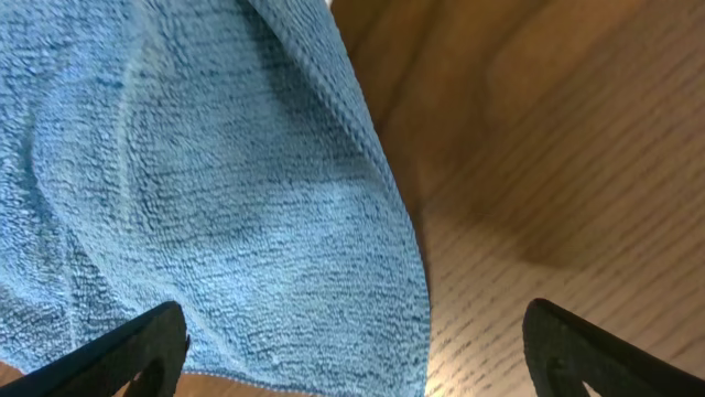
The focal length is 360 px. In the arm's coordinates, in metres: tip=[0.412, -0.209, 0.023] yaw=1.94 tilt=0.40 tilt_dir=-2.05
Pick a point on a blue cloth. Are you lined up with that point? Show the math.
Blue cloth: pixel (198, 189)
Going straight down, the gripper lands at: (373, 286)
Offset right in the image: about -0.056 m
Offset up in the image: about 0.033 m
Image right, in the arm's axes = (cos(yaw), sin(yaw)) = (cos(1.94), sin(1.94)) = (-0.361, 0.933)
Image up, in the arm's axes = (-sin(yaw), cos(yaw)) = (-0.933, -0.361)
Move = offset right * image right + offset up * image up = -0.056 * (-0.361, 0.933) + 0.033 * (-0.933, -0.361) = (-0.011, -0.064) m
Goal = tip + move = (0.412, -0.209) + (-0.011, -0.064) = (0.401, -0.273) m
Length of the move = sqrt((-0.011)^2 + (-0.064)^2) = 0.065 m
Lined up (within 0.02 m)? 0.065 >= 0.02, so no
